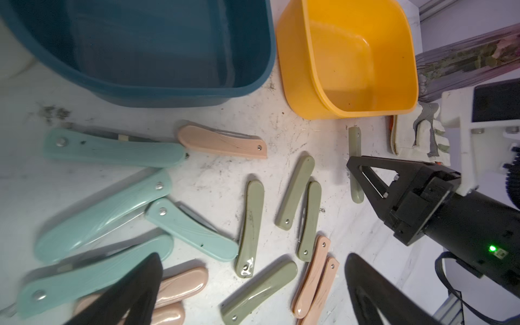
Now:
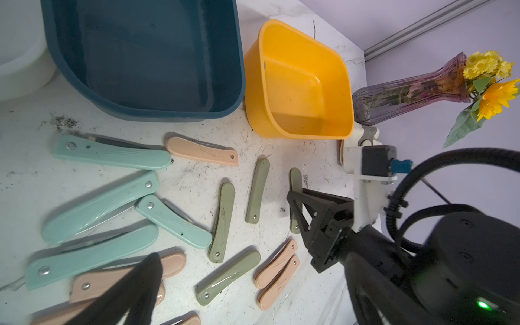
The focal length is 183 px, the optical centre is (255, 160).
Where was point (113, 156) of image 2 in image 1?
[115, 152]
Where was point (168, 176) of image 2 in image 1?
[183, 174]
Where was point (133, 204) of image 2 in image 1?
[143, 210]
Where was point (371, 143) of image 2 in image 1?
[430, 124]
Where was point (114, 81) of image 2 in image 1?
[111, 59]
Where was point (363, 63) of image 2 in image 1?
[417, 23]
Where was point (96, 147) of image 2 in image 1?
[93, 142]
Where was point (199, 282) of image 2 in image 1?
[225, 301]
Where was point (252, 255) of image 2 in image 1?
[287, 267]
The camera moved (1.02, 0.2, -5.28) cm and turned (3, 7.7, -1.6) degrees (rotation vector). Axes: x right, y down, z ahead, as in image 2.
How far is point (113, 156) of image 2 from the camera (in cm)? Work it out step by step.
In image 1: (115, 152)
Lens distortion: small
Corrected for the turn = (115, 152) rotated by (-3, -7.7, 1.6) degrees = (72, 156)
Disparity in x = 72 - 113 = -41 px
Pixels from centre = 72 - 255 = -183 px
Depth = (focal length × move right - pixels from centre × move ahead) / disparity = (183 × 1.02 - (-183) × (-5.28)) / (-41) = (186.66 - 966.24) / (-41) = -779.58 / (-41) = 19.0 cm
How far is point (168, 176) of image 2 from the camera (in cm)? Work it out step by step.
In image 1: (183, 174)
Lens distortion: small
Corrected for the turn = (183, 174) rotated by (-3, -7.7, 1.6) degrees = (152, 182)
Disparity in x = 152 - 168 = -16 px
Pixels from centre = 152 - 255 = -103 px
Depth = (focal length × move right - pixels from centre × move ahead) / disparity = (183 × 1.02 - (-103) × (-5.28)) / (-16) = (186.66 - 543.84) / (-16) = -357.18 / (-16) = 22.3 cm
